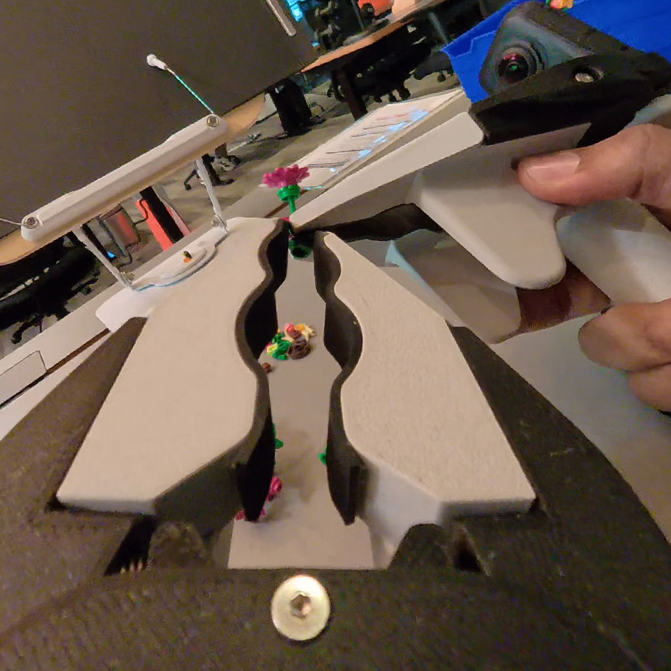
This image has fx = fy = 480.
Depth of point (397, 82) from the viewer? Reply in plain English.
Looks like 2742 millimeters.
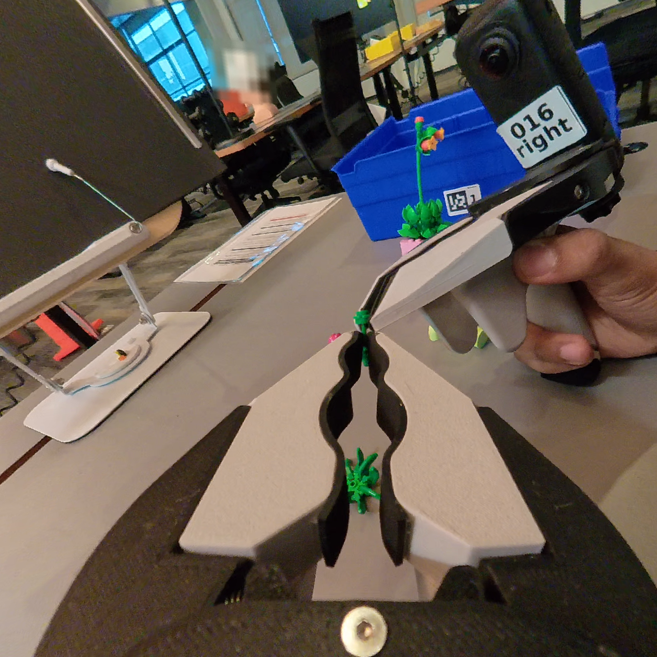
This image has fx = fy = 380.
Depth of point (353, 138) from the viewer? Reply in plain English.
Looks like 2330 millimeters.
